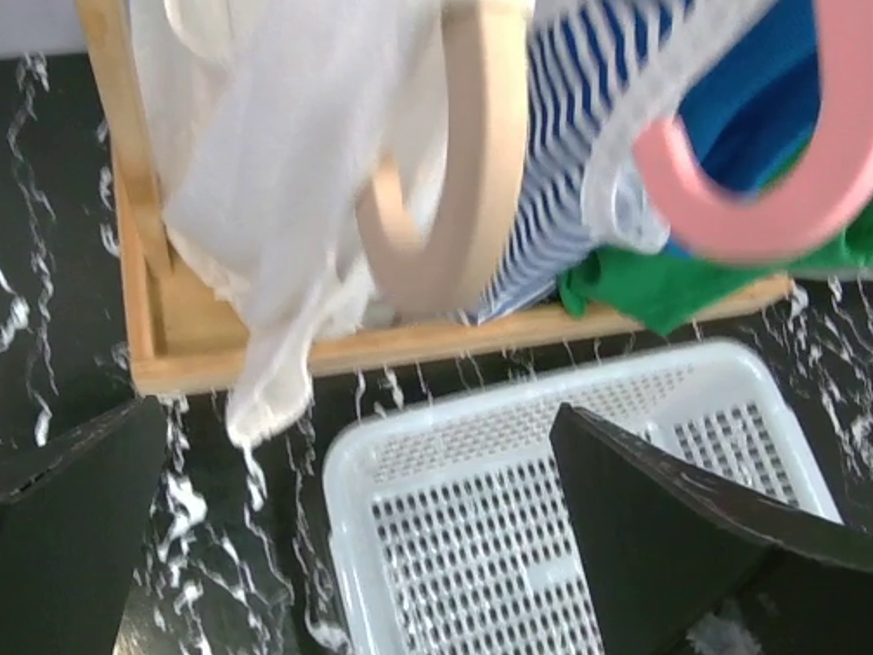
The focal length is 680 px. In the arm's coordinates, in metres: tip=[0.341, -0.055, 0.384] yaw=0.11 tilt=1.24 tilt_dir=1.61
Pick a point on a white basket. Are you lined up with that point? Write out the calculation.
White basket: at (473, 626)
Going straight down, the gripper lands at: (262, 533)
Gap right in the image: about 0.159 m
Gap up in the image: about -0.064 m
Image right, in the arm's axes = (cos(yaw), sin(yaw)) = (cos(0.11), sin(0.11)) = (0.994, 0.110)
Image up, in the arm's axes = (-sin(yaw), cos(yaw)) = (-0.110, 0.994)
Move = gap right * image right + gap up * image up = 0.159 * (0.994, 0.110) + (-0.064) * (-0.110, 0.994) = (0.165, -0.046) m
Goal = tip + move = (0.341, -0.055) + (0.165, -0.046) = (0.506, -0.101) m
Length of the move = sqrt(0.165^2 + (-0.046)^2) = 0.171 m
Lined up (within 0.02 m)? 0.171 >= 0.02, so no
